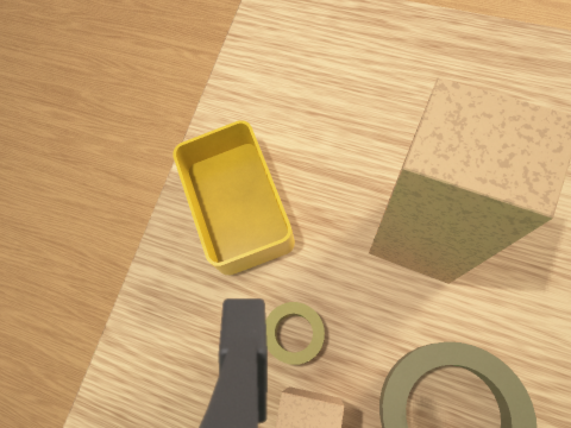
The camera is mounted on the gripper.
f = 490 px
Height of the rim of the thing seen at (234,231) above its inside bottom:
4 cm
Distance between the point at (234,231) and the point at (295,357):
13 cm
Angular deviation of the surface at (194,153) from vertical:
0°
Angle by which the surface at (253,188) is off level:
0°
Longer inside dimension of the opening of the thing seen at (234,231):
12 cm
